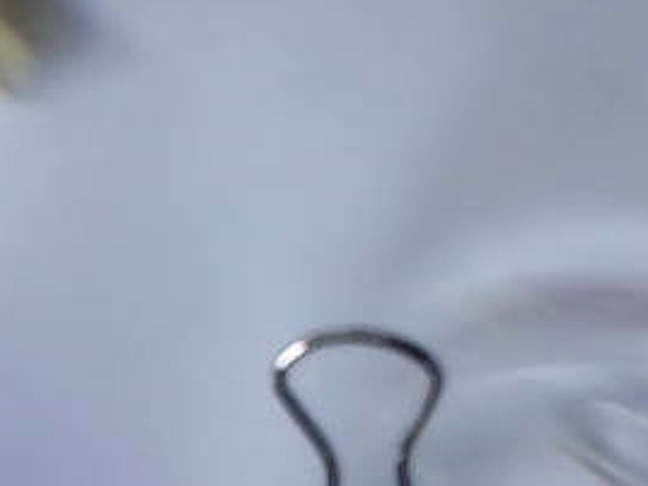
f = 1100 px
The spot at (44,25) and the spot at (504,310): distance? [cm]
Answer:
8.6
please estimate depth for the spot at (230,22)
[cm]
Answer:
17.9
How far does the spot at (504,310) lie from the point of view of this shot? [cm]
Answer:
17.8
